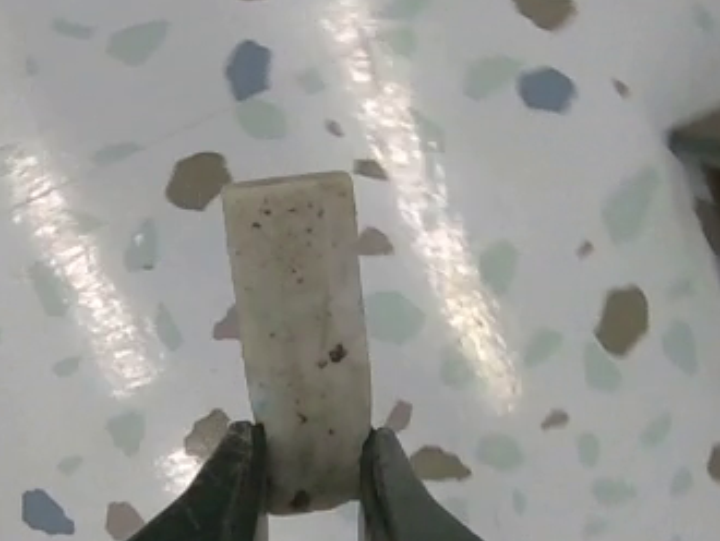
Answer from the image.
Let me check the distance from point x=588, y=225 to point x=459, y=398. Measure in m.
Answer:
0.063 metres.
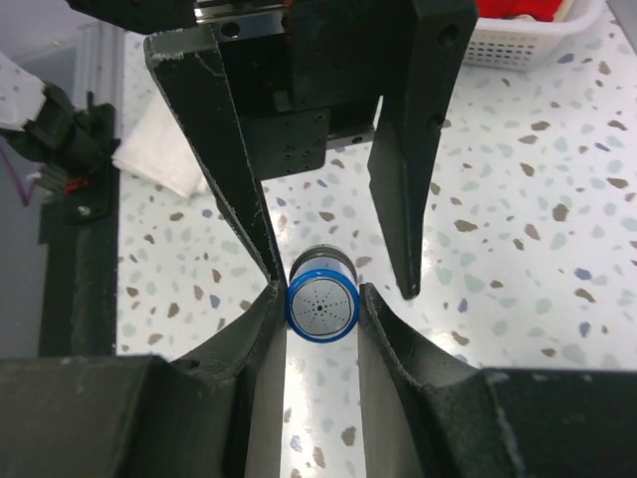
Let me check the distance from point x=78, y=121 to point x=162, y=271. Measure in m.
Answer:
0.259 metres.
